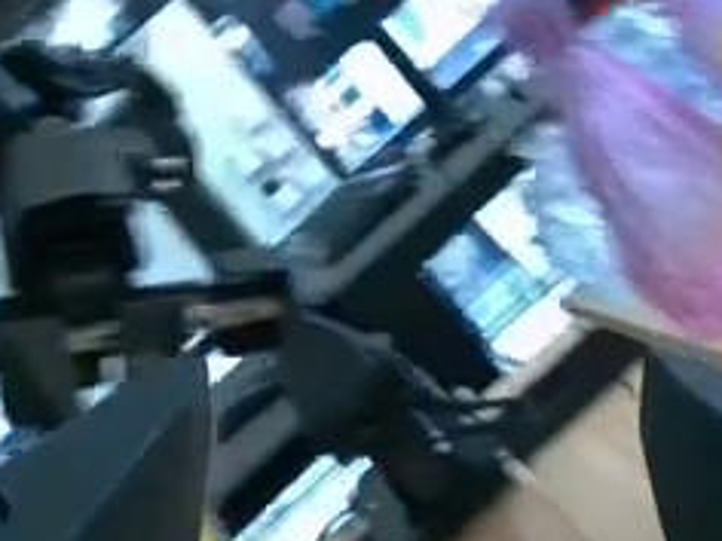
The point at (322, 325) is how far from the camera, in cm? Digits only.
75.2
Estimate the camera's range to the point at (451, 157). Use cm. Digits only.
124.9
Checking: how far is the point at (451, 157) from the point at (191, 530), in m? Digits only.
1.172
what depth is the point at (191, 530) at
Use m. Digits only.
0.096
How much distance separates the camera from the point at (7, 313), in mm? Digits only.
392
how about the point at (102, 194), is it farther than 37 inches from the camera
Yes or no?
no
